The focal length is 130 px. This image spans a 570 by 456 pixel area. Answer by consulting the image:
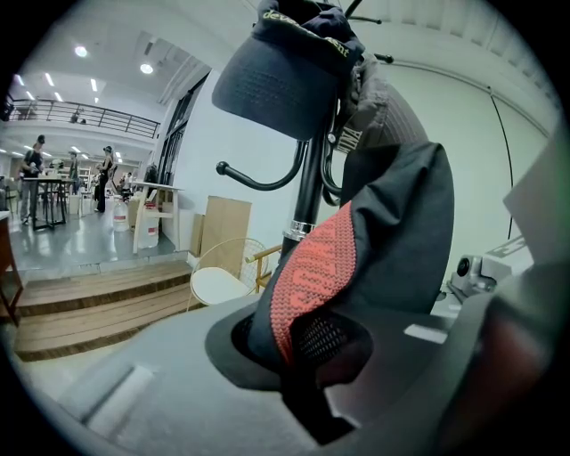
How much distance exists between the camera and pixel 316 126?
0.404ft

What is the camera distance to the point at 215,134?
133.7 cm

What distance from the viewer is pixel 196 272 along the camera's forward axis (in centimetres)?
82.9

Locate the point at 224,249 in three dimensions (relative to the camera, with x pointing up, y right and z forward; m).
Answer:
(-0.224, -0.559, 1.186)

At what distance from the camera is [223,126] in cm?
127.4

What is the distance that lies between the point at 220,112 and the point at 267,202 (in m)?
1.49

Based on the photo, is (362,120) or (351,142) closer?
(362,120)

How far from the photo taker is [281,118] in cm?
9.5

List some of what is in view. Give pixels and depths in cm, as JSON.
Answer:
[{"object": "bare curved hook", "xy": [254, 184], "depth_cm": 18.2}]

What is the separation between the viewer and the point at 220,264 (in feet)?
3.96

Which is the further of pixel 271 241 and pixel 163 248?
pixel 163 248

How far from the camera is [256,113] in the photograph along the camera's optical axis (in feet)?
0.29

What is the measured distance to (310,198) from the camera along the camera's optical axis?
168 mm

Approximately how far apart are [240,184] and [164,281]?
1.18m

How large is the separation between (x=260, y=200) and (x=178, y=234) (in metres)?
1.18

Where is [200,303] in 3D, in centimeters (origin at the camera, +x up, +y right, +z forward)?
(-69.8, -75.6, 100.0)

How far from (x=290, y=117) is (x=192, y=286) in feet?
3.11

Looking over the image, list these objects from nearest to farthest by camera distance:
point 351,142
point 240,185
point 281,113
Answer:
point 281,113 → point 351,142 → point 240,185
